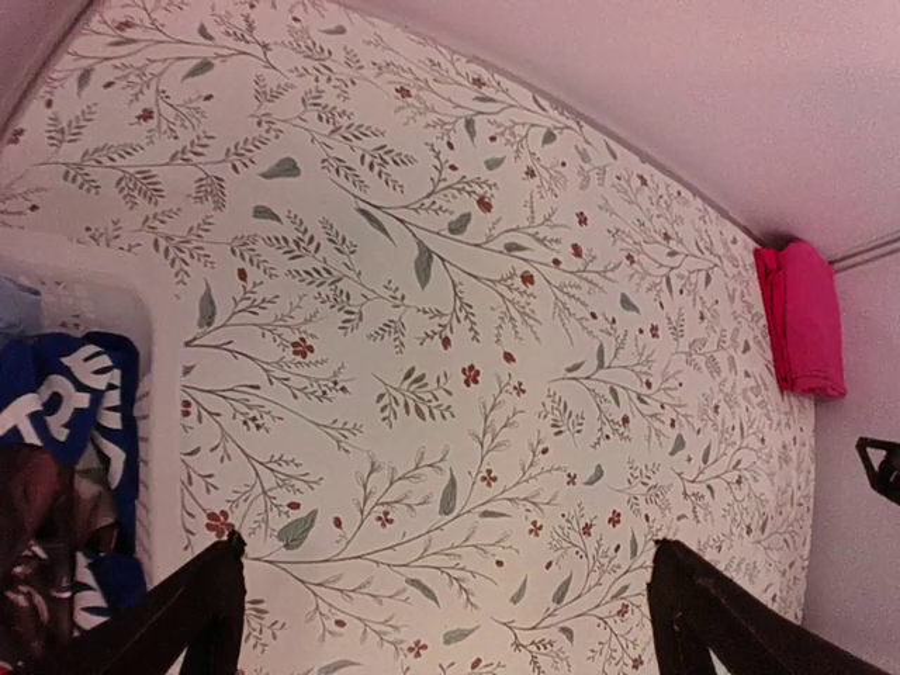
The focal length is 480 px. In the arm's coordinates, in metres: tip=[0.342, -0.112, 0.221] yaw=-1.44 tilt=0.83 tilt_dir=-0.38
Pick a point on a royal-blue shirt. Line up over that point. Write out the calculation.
Royal-blue shirt: pixel (78, 401)
Going straight down, the gripper lands at: (285, 490)
Gap right in the picture ≈ -0.112 m
Gap up in the picture ≈ 0.040 m
Picture right, in the arm's axes = (cos(yaw), sin(yaw)) = (cos(-1.44), sin(-1.44)) = (0.130, -0.991)
Picture up, in the arm's axes = (-sin(yaw), cos(yaw)) = (0.991, 0.130)
Move = gap right * picture right + gap up * picture up = -0.112 * (0.130, -0.991) + 0.040 * (0.991, 0.130) = (0.025, 0.116) m
Goal = tip + move = (0.342, -0.112) + (0.025, 0.116) = (0.367, 0.004) m
Distance to move = sqrt(0.025^2 + 0.116^2) = 0.119 m
Lined up before the move (within 0.02 m)? 0.119 >= 0.02, so no
